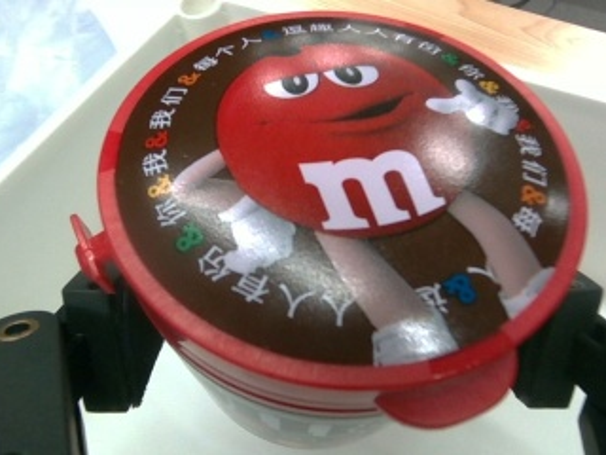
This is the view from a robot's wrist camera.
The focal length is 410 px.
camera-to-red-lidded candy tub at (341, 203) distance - 6.5 centimeters.
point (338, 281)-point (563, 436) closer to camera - Point (338, 281).
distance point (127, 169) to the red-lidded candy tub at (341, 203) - 3.6 centimeters.
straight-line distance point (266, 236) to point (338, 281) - 1.3 centimeters.
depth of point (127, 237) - 6.1 centimeters.
